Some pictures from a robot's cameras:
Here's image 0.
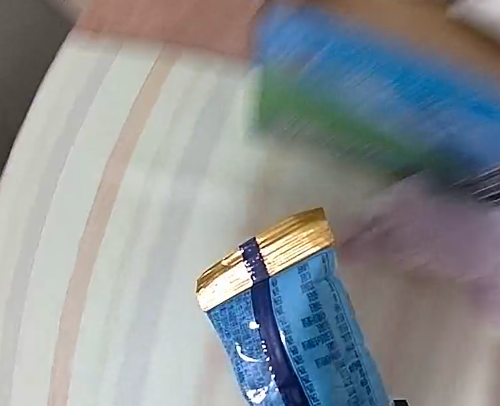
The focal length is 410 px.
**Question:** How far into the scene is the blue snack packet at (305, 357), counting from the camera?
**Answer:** approximately 8.1 centimeters

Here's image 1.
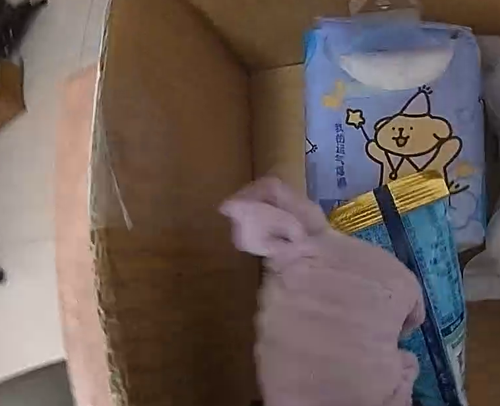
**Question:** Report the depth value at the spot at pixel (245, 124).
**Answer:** approximately 18.3 centimeters

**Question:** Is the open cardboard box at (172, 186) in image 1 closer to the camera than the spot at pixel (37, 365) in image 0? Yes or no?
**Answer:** yes

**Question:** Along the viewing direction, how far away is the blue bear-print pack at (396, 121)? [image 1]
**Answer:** approximately 14.1 centimeters

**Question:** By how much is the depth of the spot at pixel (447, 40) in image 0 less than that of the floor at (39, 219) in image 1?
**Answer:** 91.5 centimeters

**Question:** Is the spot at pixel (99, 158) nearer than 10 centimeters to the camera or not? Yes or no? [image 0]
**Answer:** no

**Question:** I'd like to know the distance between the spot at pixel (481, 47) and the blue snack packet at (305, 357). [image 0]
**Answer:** approximately 28.8 centimeters

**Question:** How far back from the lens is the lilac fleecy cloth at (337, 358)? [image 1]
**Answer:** approximately 8.1 centimeters

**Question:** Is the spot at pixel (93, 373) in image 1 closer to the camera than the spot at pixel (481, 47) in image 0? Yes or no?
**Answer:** yes

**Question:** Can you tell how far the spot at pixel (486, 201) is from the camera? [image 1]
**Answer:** approximately 12.9 centimeters

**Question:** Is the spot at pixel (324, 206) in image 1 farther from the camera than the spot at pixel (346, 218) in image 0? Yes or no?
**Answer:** no

